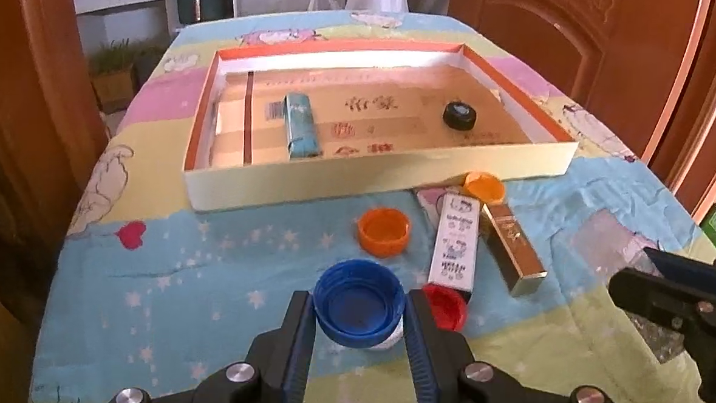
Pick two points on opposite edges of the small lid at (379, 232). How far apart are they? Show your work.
Actual size ~ 3.1 cm
Endpoints: (358, 232), (409, 232)
Size in the image = 409 - 358 = 51 px
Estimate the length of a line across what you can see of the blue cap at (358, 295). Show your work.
Actual size ~ 3.0 cm
Endpoints: (358, 259), (358, 347)
Size in the image = 347 - 259 = 88 px
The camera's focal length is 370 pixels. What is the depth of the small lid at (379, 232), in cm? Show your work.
Distance from the camera = focal length * actual size / size in the image = 370 * 3.1 / 51 = 22.5 cm
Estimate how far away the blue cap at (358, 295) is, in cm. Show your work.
Distance from the camera = focal length * actual size / size in the image = 370 * 3.0 / 88 = 12.6 cm
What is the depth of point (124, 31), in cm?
154.6
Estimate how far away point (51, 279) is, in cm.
17.5
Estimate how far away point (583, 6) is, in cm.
59.5
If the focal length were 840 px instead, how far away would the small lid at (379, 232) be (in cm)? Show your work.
Distance from the camera = focal length * actual size / size in the image = 840 * 3.1 / 51 = 51.1 cm
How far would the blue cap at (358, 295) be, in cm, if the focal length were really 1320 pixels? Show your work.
Distance from the camera = focal length * actual size / size in the image = 1320 * 3.0 / 88 = 45.0 cm
